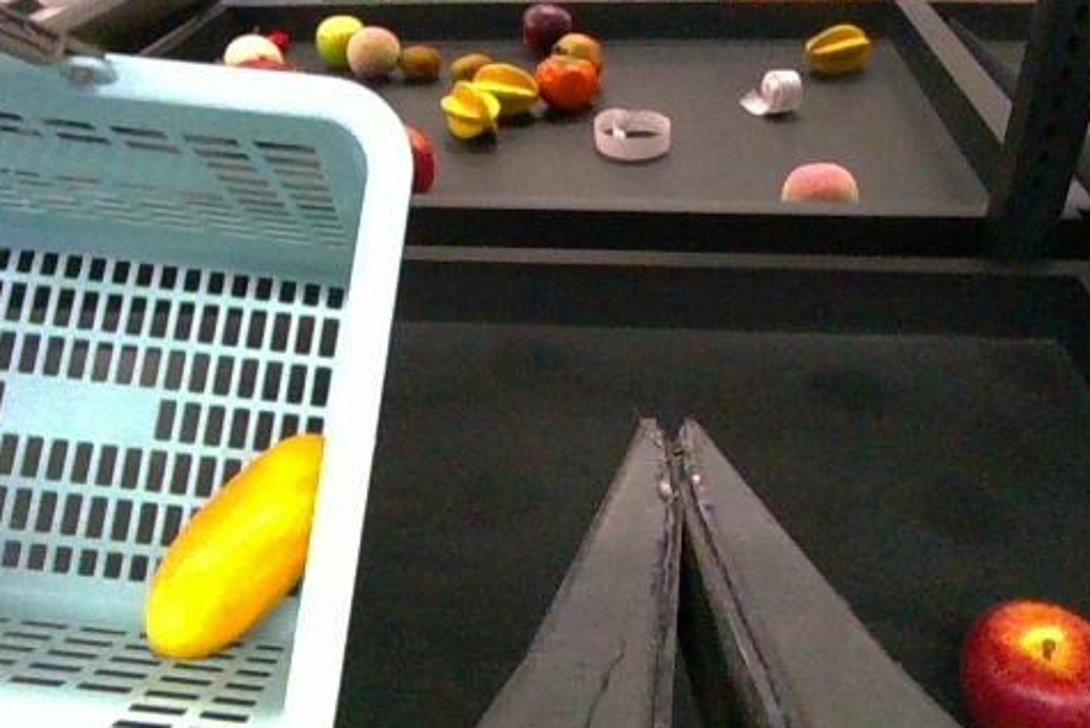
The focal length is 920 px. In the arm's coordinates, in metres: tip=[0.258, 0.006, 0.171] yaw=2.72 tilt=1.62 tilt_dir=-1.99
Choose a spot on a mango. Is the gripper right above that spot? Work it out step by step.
Mango: at (239, 552)
Where the gripper would land: below the image
Error right in the image ≈ -0.170 m
Error up in the image ≈ 0.227 m
Image right, in the arm's axes = (cos(yaw), sin(yaw)) = (cos(2.72), sin(2.72)) = (-0.912, 0.409)
Image up, in the arm's axes = (-sin(yaw), cos(yaw)) = (-0.409, -0.912)
Move = error right × image right + error up × image up = -0.170 × (-0.912, 0.409) + 0.227 × (-0.409, -0.912) = (0.062, -0.277) m
Goal = tip + move = (0.258, 0.006) + (0.062, -0.277) = (0.320, -0.271) m
Length of the move = √(0.062² + (-0.277)²) = 0.284 m
Lined up (within 0.02 m)? 0.284 ≥ 0.02, so no
